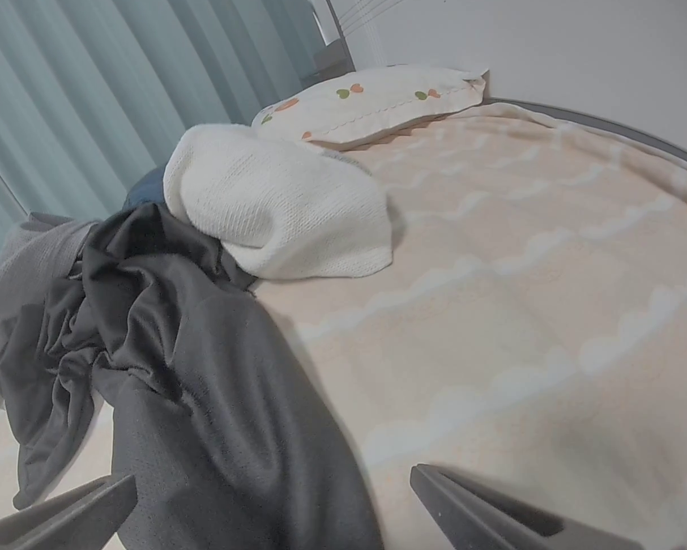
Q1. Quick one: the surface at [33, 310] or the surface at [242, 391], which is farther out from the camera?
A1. I think the surface at [33, 310].

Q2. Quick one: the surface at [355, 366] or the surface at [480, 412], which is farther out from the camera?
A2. I think the surface at [355, 366].

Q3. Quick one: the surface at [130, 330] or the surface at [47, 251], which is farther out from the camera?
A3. I think the surface at [47, 251].

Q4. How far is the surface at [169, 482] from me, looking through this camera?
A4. Roughly 77 mm.

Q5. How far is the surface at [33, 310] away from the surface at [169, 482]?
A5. About 244 mm.

